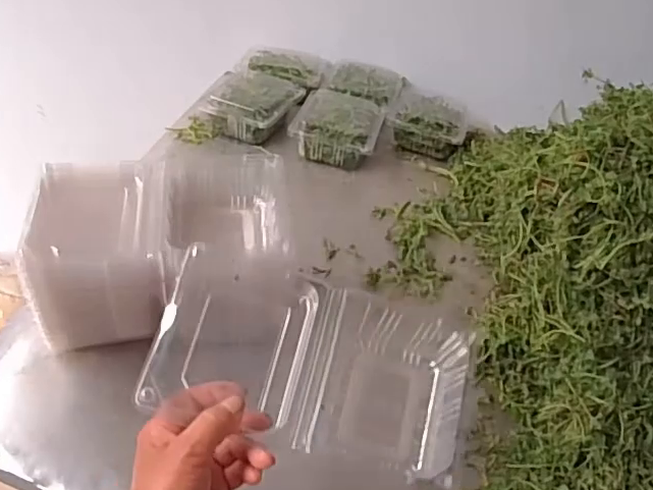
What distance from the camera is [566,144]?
630mm

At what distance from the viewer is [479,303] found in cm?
69.6

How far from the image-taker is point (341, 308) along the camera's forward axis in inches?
18.12

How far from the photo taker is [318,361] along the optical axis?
43.9 cm

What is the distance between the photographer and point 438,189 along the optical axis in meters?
0.850

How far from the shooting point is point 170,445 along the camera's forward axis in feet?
1.232

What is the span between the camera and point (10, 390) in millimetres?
525
